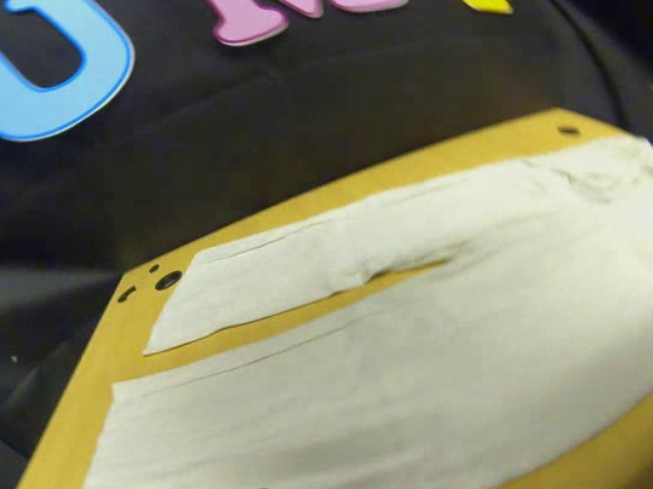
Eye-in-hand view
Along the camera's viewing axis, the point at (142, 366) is 0.427 m out.
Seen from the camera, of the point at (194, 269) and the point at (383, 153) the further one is the point at (383, 153).
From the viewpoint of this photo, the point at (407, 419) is 0.266 m away.
